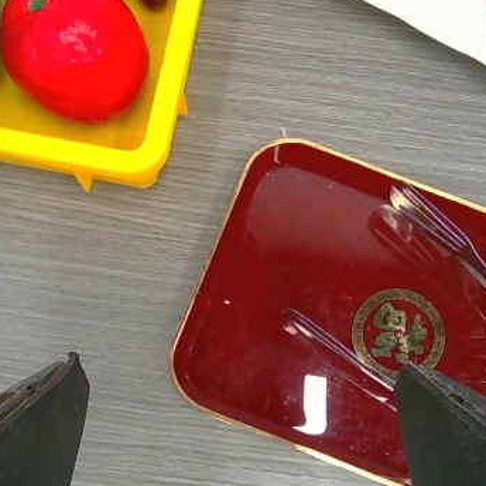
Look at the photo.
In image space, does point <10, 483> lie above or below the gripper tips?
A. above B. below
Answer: B
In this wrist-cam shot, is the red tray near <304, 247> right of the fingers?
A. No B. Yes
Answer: B
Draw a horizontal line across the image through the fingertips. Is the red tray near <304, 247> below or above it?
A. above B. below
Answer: A
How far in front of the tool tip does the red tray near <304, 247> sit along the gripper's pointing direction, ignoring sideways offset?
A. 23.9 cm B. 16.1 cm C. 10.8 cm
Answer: B
